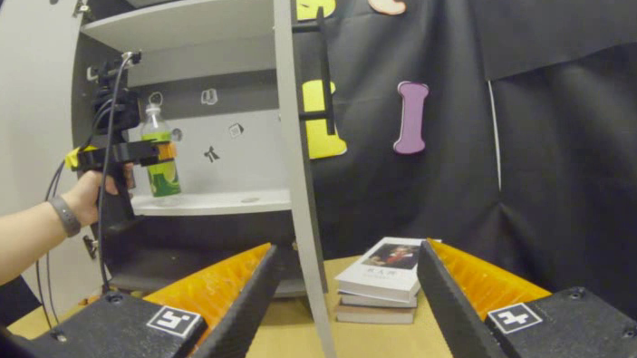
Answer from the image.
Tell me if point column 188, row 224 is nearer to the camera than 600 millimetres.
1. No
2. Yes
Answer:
1
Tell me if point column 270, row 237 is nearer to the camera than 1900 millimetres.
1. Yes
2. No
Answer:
1
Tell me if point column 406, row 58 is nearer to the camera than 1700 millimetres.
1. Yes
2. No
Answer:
1
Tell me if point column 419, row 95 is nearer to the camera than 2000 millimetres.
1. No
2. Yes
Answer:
2
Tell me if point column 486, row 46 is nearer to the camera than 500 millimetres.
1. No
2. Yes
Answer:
1
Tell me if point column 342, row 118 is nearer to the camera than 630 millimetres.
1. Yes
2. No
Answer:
2
